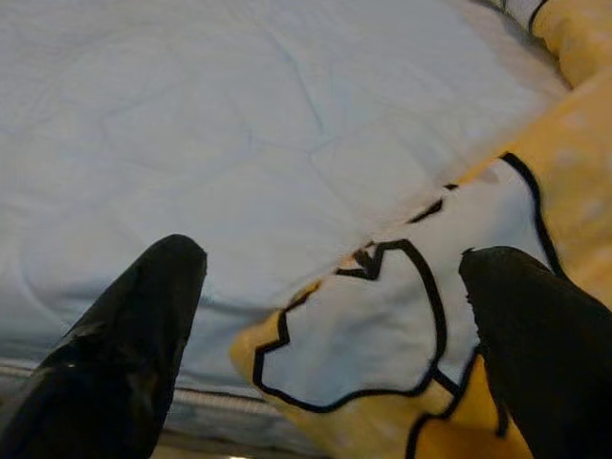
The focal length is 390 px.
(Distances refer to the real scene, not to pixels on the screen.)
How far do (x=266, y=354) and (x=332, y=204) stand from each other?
108mm

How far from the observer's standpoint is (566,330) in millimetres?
68

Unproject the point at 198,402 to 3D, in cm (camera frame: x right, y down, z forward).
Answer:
(-7.5, 12.3, 27.6)

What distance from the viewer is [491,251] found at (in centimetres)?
9.9

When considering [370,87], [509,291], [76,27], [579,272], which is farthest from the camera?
[76,27]

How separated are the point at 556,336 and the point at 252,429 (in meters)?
0.280

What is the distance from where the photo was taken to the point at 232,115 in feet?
1.063

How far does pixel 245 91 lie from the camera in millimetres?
342

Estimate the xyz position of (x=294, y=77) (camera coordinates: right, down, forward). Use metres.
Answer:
(-0.009, -0.135, 0.350)

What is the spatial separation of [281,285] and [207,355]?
0.220 ft

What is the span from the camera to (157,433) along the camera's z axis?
66 mm

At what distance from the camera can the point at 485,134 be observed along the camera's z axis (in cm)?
29.9

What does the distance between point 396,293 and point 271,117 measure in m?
0.183

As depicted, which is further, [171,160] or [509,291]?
[171,160]

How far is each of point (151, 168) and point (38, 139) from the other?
10.8cm

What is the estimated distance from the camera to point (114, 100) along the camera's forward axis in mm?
343

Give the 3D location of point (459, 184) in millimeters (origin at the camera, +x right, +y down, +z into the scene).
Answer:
(90, -26, 226)

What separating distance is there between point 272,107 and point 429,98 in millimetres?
133

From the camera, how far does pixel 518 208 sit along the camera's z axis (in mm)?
208

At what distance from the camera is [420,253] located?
21.6 centimetres

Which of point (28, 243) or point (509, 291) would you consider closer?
point (509, 291)

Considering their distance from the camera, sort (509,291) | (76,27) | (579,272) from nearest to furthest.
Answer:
(509,291)
(579,272)
(76,27)
